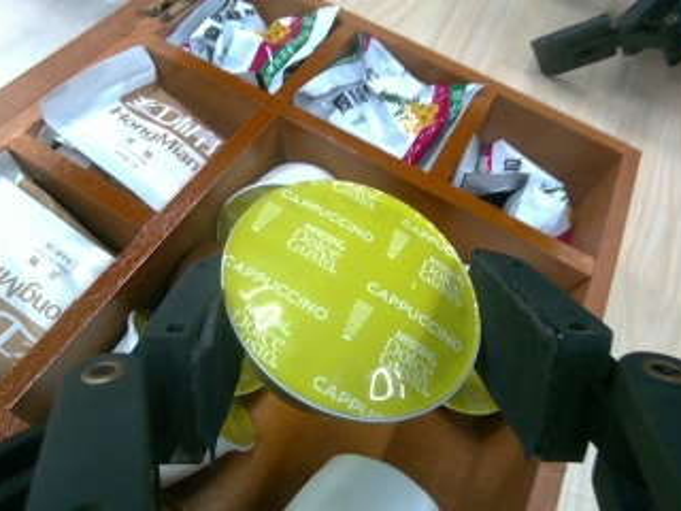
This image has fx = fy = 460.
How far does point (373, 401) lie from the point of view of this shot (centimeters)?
8.0 cm from the camera.

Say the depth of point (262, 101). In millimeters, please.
166 mm or so.

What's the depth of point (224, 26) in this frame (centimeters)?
The depth is 19.2 cm.

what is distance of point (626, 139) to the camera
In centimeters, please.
26.7 cm or so.

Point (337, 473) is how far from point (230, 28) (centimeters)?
It's about 17.5 cm.

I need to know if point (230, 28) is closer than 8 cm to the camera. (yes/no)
No

